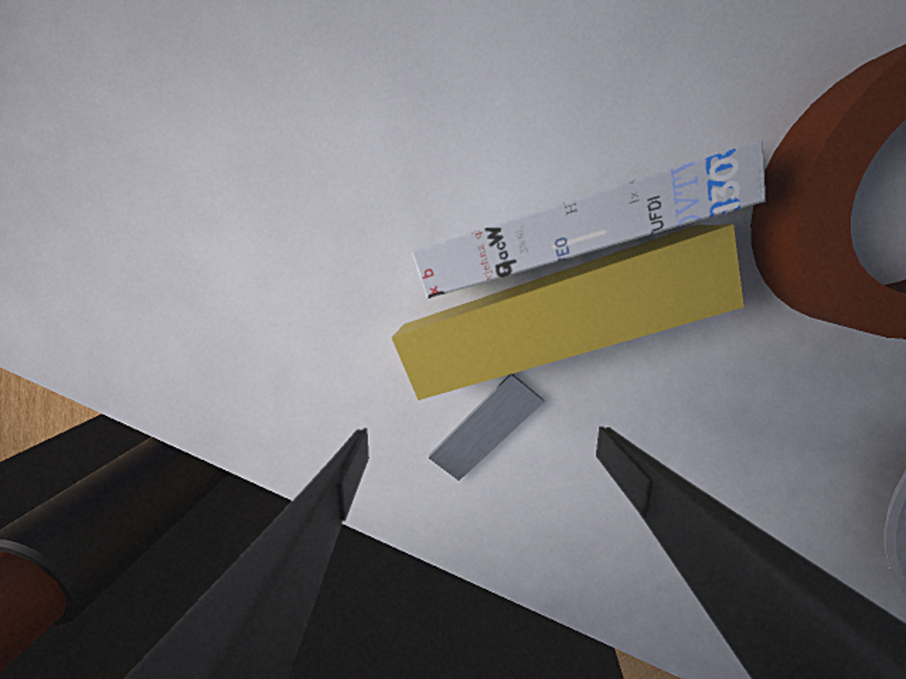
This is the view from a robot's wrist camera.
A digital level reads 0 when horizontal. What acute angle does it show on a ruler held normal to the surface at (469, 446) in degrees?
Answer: 90 deg
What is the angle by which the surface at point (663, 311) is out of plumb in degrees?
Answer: 90 deg
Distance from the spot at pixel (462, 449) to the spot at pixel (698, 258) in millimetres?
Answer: 149 mm
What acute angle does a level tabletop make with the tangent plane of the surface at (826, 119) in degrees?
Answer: 89 deg
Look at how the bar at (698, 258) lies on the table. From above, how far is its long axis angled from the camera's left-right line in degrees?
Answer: 20 deg
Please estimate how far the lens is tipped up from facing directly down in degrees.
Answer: 19 deg
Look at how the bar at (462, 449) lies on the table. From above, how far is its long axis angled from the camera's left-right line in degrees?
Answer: 51 deg
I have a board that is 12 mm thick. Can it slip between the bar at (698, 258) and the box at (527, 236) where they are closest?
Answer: no
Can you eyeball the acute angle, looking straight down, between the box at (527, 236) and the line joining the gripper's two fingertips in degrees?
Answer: 17 deg
